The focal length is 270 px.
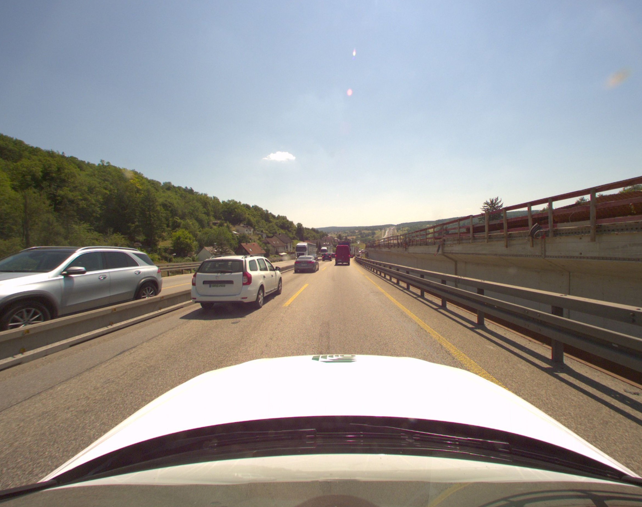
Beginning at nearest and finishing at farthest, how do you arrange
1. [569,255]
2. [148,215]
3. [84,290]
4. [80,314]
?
[80,314] → [84,290] → [569,255] → [148,215]

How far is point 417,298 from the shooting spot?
29.6 ft

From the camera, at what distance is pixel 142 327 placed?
5.96m

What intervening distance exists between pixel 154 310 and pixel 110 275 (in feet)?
4.27

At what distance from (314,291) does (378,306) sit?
3794 mm

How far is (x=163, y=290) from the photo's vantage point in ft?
28.3

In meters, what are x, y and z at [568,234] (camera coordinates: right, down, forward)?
(9.25, -0.71, 9.62)

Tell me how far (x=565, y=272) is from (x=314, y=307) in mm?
11214

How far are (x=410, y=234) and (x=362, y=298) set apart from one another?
22.8 m

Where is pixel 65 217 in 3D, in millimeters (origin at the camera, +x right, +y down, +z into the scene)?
(-47624, -6621, 51870)

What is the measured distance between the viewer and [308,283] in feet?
45.8

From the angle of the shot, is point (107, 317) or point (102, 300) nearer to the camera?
point (107, 317)

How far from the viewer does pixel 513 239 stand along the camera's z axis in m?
12.6

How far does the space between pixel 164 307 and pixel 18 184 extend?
88.4 m

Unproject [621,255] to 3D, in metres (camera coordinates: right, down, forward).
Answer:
(9.24, 0.05, 7.87)

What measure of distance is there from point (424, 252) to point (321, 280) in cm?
1405

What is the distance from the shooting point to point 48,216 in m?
46.4

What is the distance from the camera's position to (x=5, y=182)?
5355cm

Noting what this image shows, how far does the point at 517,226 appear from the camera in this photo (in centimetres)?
1314

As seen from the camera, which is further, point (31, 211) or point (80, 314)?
point (31, 211)

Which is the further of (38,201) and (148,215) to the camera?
(148,215)

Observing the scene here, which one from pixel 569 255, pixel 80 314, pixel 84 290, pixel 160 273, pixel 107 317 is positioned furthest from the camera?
pixel 569 255

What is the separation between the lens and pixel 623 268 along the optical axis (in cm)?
821
